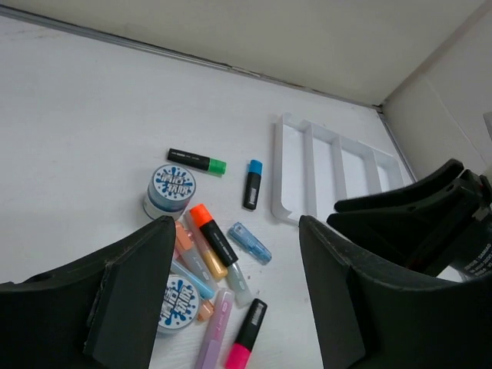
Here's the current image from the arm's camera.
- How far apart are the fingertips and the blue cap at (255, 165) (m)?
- 0.44 meters
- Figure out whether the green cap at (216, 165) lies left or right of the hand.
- left
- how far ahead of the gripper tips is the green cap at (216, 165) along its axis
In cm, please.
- 29 centimeters
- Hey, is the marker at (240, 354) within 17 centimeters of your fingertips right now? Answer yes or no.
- no
